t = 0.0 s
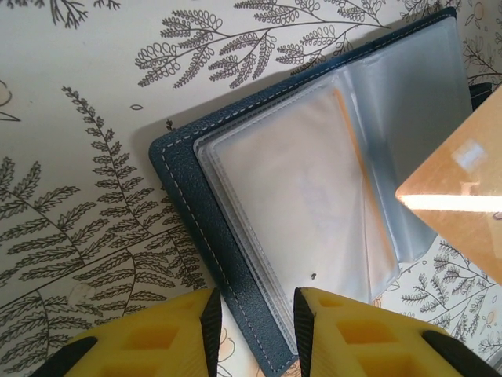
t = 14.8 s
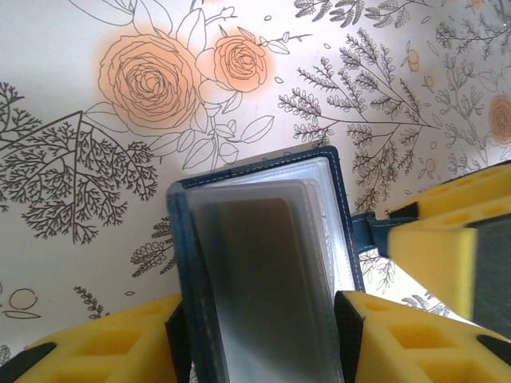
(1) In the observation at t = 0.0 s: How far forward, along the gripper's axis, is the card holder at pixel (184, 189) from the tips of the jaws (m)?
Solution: 0.014
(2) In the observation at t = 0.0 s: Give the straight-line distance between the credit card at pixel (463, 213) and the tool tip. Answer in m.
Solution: 0.079
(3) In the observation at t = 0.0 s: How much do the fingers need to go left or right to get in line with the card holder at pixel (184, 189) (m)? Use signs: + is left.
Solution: +0.023
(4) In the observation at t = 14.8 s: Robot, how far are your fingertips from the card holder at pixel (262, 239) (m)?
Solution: 0.022
